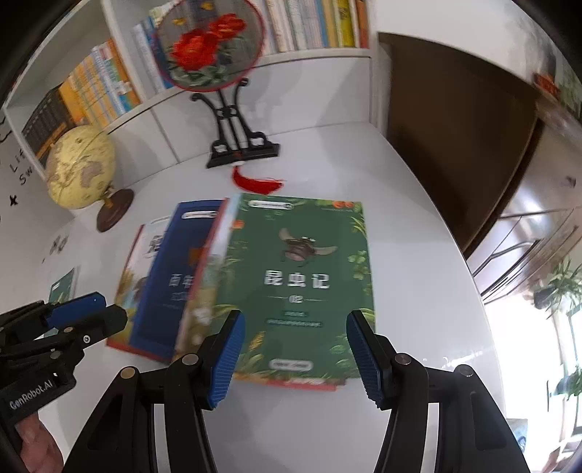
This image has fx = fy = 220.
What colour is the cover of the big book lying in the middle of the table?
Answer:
Dark green
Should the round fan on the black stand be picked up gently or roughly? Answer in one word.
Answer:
Gently
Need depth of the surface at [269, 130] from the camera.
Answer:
17.7 in.
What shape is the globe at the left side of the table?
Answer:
The globe is round like a ball.
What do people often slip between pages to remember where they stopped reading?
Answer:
A bookmark
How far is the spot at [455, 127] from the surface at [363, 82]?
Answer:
10.2 in.
